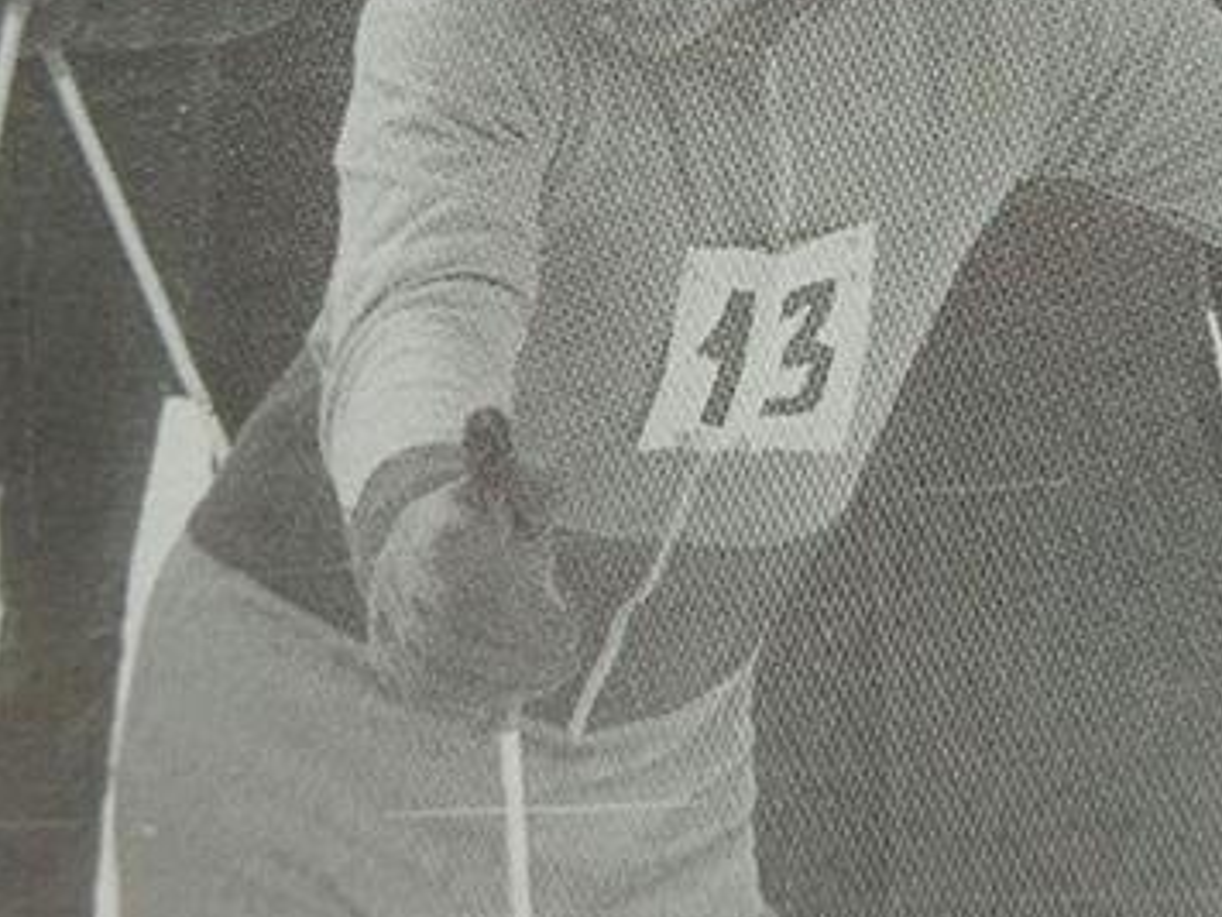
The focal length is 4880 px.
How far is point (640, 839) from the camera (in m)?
3.730
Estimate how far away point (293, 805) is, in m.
3.630
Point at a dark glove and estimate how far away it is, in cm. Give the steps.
Location: (468, 578)
Opposite edges: (468, 424), (482, 712)
Apparent size = sqrt((482 - 468)^2 + (712 - 424)^2) = 288 px
Physical size ≈ 20.4 cm
Depth = focal length * physical size / apparent size = 4880 * 20.4 / 288 = 345.7 cm
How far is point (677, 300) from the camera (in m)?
3.668
